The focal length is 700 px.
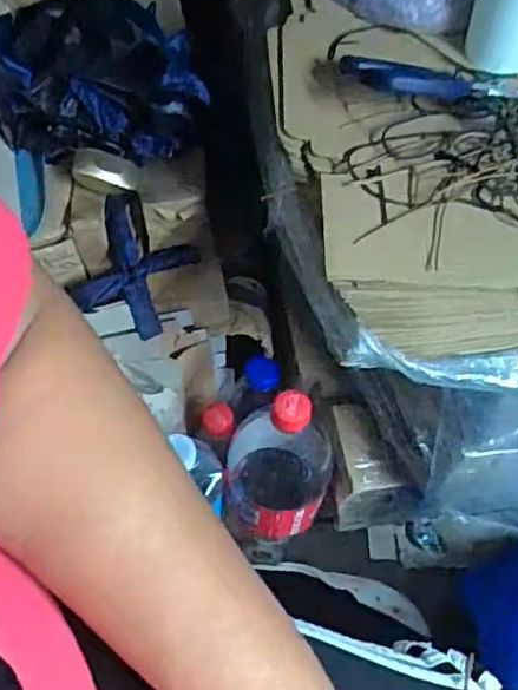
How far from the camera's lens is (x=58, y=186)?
578 mm

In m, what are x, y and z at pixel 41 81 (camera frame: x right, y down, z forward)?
(-0.165, -0.200, 0.537)

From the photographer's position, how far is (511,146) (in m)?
0.46

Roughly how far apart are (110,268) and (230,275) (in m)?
0.15

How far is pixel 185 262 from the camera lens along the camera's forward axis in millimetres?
592

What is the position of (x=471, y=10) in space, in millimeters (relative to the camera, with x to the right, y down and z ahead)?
(151, -239, 508)

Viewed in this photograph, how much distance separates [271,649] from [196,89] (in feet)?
1.43

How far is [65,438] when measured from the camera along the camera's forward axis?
0.840 ft

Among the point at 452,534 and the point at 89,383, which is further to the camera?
the point at 452,534

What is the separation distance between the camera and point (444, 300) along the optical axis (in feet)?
1.35

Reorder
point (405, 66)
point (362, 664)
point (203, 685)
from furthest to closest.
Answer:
1. point (405, 66)
2. point (362, 664)
3. point (203, 685)

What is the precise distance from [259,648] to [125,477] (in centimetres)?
7.7

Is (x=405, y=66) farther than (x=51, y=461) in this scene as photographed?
Yes

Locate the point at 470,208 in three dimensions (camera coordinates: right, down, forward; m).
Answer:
(0.130, -0.084, 0.435)

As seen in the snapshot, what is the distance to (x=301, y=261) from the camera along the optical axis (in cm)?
43.8

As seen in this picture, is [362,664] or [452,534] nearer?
[362,664]

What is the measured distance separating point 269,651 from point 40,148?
467 millimetres

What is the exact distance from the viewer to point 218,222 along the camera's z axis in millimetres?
660

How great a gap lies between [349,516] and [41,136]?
42.8 centimetres

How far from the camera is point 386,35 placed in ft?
1.71

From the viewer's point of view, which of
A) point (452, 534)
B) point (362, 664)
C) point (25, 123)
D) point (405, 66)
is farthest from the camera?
point (452, 534)

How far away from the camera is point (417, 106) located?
1.555 feet
